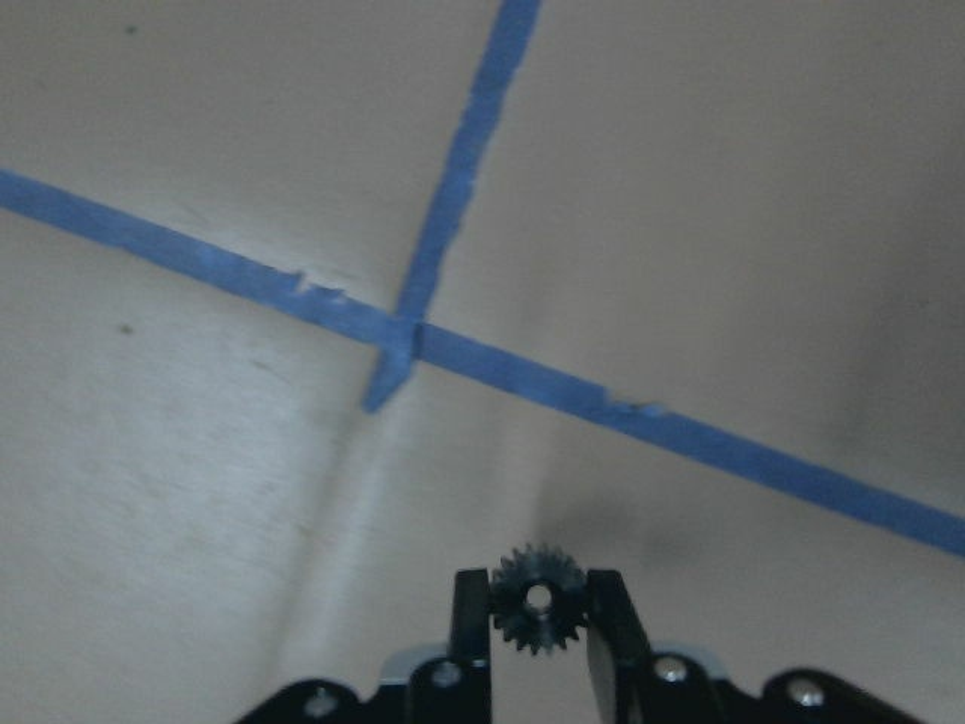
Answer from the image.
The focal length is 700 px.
the small black bearing gear range from camera (cm): 16
